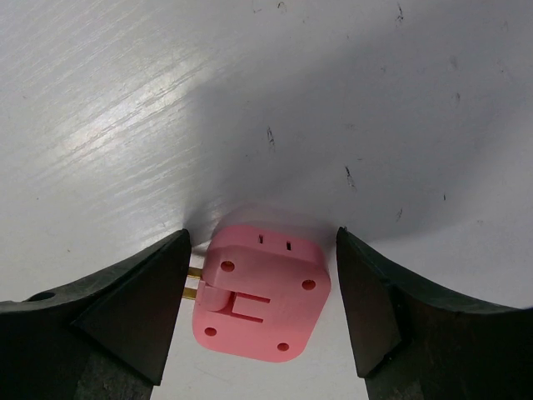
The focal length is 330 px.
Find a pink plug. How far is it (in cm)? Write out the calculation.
Position in the image: (265, 285)
Opposite edges: (200, 281), (321, 308)
Span in pixels = sqrt((321 - 200)^2 + (308 - 281)^2) = 124 px
True span: about 5.4 cm
Depth = focal length * true span / span in pixels = 330 * 5.4 / 124 = 14.4 cm
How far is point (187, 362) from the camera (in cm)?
18.6
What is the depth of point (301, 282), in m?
0.138
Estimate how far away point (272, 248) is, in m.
0.136
